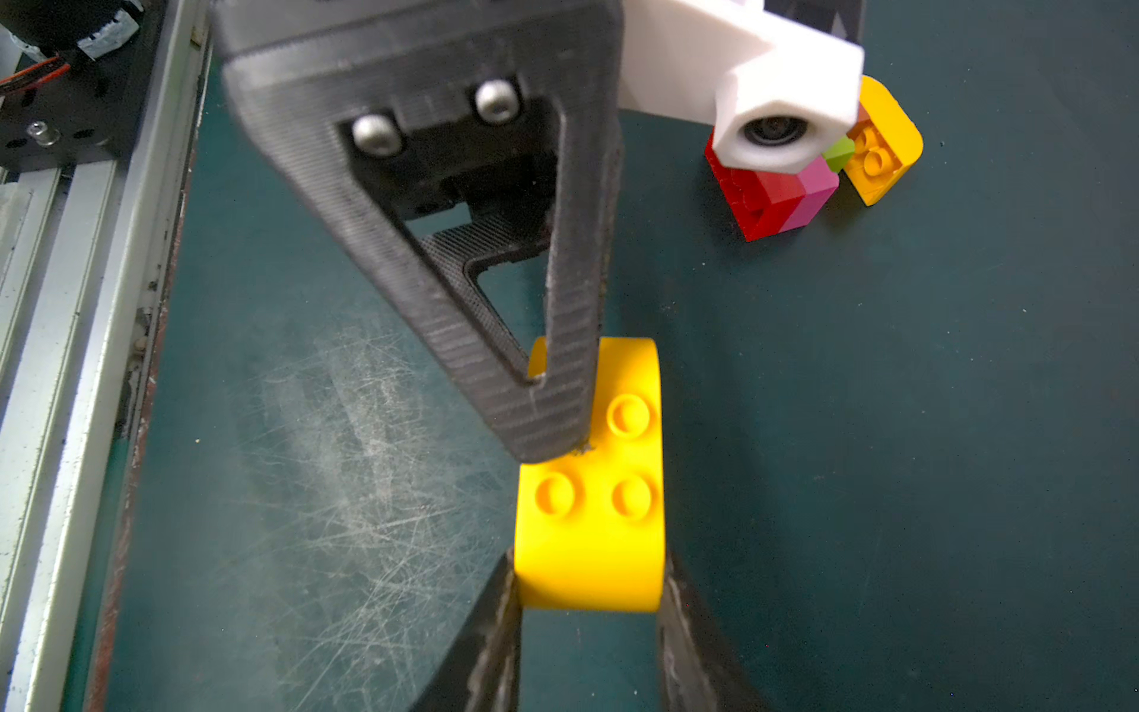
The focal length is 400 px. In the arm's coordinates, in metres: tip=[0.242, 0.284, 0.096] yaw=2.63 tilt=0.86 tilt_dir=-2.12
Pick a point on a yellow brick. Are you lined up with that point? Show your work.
Yellow brick: pixel (592, 525)
Where the gripper would land if lowered straight down: (577, 578)
Gap right in the image ≈ 0.002 m
Gap up in the image ≈ 0.010 m
Image right, in the arm's axes = (cos(yaw), sin(yaw)) = (cos(2.63), sin(2.63)) = (-0.872, 0.490)
Image up, in the arm's axes = (-sin(yaw), cos(yaw)) = (-0.490, -0.872)
Move = gap right · image right + gap up · image up = 0.002 · (-0.872, 0.490) + 0.010 · (-0.490, -0.872) = (-0.007, -0.008) m
Goal = tip + move = (0.242, 0.284) + (-0.007, -0.008) = (0.235, 0.276) m
Length of the move = √((-0.007)² + (-0.008)²) = 0.011 m
Lined up (within 0.02 m)? 0.011 < 0.02, so yes
